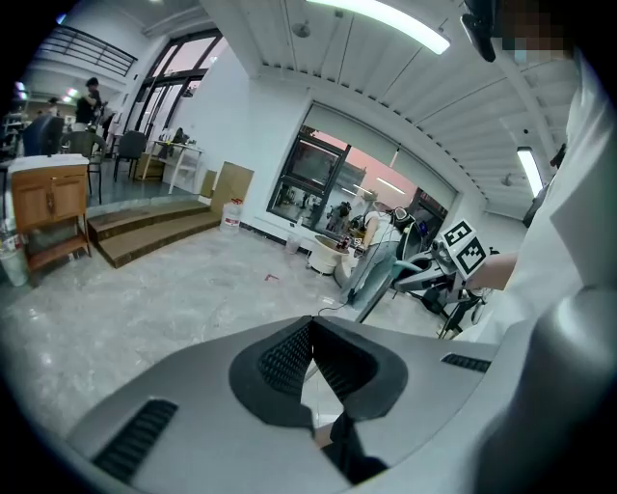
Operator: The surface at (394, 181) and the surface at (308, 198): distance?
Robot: ~1.75 metres
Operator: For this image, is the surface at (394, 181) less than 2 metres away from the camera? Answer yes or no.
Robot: No
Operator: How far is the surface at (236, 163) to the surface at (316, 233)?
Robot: That's roughly 1.94 metres.
